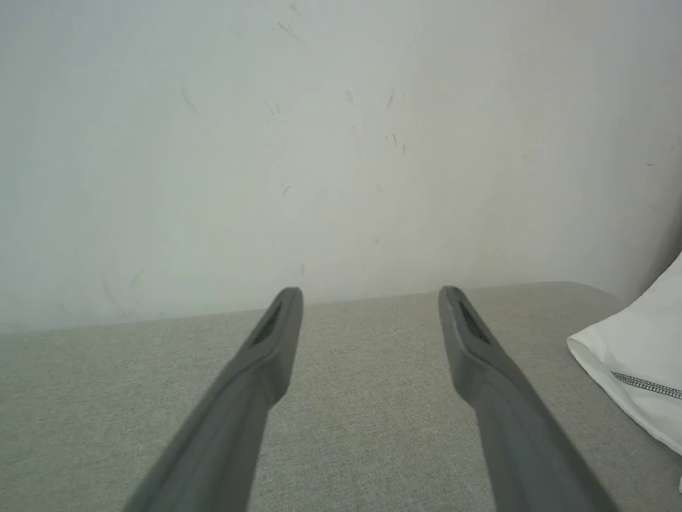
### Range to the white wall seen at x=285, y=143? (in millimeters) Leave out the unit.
481

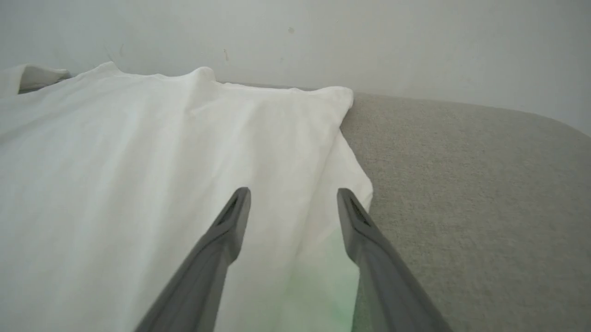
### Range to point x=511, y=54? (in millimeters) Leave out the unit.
350

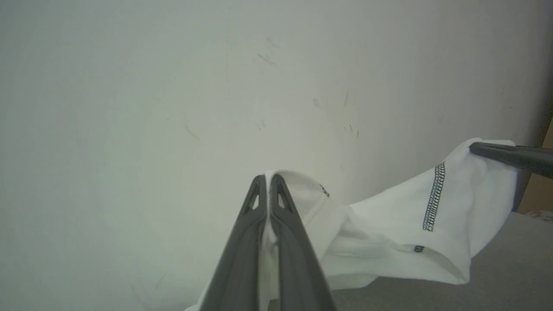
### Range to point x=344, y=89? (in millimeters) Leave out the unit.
360

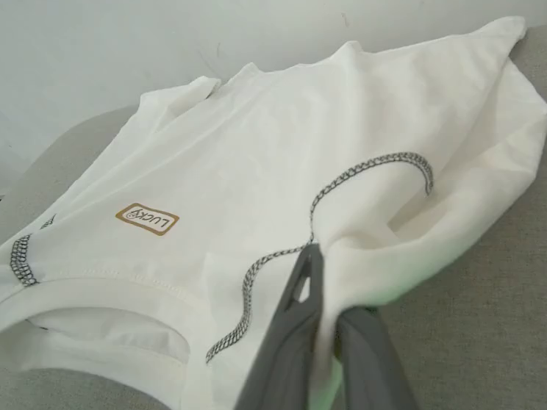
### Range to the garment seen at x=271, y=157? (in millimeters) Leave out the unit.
300

